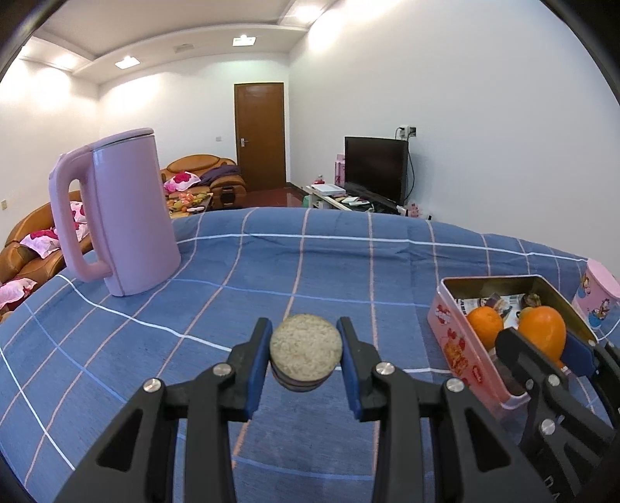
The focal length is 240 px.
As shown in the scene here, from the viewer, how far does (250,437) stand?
0.419 feet

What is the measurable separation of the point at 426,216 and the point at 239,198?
8.099ft

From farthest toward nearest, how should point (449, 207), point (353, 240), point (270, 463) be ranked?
point (449, 207), point (353, 240), point (270, 463)

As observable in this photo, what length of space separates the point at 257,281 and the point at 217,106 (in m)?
4.21

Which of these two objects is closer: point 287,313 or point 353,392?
point 353,392

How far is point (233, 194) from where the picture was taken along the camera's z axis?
118.16 inches

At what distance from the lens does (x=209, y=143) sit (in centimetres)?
344.1

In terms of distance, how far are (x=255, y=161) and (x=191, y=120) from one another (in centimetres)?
142.5

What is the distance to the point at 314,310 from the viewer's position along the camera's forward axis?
248mm

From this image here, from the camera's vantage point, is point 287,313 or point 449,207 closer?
point 287,313

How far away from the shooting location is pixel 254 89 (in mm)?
3248

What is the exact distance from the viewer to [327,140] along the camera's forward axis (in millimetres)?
2535

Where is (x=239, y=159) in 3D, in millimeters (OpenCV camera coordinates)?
(-1125, -1851, 3758)

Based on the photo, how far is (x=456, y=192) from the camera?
3.691ft

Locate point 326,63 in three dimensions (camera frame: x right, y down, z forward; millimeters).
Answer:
(275, -2408, 2065)

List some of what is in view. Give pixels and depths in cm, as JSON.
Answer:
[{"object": "blue cloth", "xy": [348, 271], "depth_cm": 29.0}, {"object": "beige speckled slice", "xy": [306, 346], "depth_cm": 9.8}, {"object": "pale lilac kettle", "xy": [123, 216], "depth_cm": 22.8}]

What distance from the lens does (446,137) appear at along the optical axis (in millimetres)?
1073

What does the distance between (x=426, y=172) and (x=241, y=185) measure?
94.91 inches
